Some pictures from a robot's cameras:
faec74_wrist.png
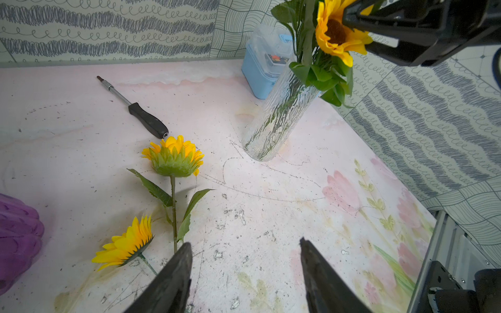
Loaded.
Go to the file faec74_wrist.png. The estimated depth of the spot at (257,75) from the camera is 47.9 centimetres.
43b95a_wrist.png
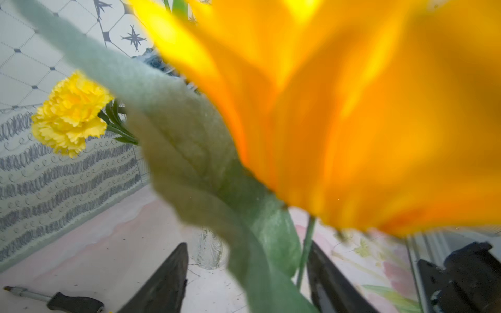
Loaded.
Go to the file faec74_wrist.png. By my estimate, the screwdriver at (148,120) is 32.4 centimetres from the camera.
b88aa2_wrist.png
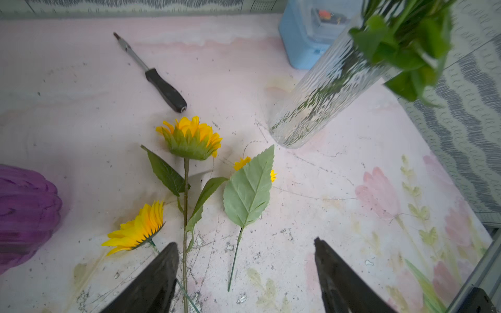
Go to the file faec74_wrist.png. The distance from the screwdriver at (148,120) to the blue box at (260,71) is 29.5 centimetres.
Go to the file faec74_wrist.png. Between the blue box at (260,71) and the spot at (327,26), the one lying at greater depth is the blue box at (260,71).
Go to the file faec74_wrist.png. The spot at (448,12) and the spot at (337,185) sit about 35.7 centimetres from each other.
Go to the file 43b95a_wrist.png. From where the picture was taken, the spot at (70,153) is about 14.3 centimetres away.
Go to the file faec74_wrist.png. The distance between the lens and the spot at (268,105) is 31.2 centimetres.
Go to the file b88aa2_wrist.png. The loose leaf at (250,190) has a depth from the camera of 24.8 centimetres.
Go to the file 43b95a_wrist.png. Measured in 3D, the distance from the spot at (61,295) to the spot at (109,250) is 9.0 centimetres.
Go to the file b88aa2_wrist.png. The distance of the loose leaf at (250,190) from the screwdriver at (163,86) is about 21.3 centimetres.
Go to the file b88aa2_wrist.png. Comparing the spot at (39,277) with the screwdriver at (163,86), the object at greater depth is the screwdriver at (163,86).
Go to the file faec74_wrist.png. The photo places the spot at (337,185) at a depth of 43.8 centimetres.
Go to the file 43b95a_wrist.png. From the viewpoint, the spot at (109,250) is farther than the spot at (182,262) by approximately 29.3 centimetres.
